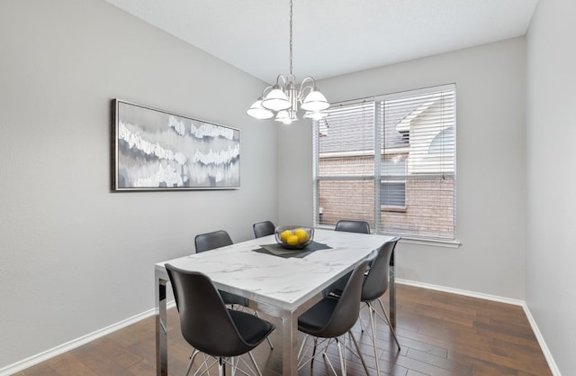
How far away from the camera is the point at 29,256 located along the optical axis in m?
2.00

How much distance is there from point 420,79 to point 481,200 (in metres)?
1.54

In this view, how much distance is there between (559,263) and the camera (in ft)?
6.06

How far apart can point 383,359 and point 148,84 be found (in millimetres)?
2997

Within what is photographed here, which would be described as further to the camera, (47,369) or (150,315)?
(150,315)

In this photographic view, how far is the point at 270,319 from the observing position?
2.70 metres

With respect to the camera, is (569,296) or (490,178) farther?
(490,178)

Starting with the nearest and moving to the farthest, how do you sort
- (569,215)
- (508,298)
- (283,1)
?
1. (569,215)
2. (283,1)
3. (508,298)

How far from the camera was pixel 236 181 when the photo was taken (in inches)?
144

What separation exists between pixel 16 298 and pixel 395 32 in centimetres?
376

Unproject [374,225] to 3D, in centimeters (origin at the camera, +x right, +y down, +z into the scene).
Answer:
(112, 49, 377)

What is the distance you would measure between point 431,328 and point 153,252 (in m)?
2.58

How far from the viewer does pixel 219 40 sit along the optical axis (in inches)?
120

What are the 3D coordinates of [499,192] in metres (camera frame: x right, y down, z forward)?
(2.20, 0.05, 3.05)

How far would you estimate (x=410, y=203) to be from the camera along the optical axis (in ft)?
11.6

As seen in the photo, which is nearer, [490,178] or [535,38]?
[535,38]

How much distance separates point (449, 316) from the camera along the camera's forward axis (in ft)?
8.80

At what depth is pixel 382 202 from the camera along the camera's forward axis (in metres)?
3.73

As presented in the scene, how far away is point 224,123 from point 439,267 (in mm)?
3038

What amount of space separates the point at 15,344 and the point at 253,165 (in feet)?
9.29

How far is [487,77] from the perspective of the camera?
10.1 feet

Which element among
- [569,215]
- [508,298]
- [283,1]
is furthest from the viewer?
[508,298]

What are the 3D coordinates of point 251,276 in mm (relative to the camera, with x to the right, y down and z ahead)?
(-187, 452, 1496)
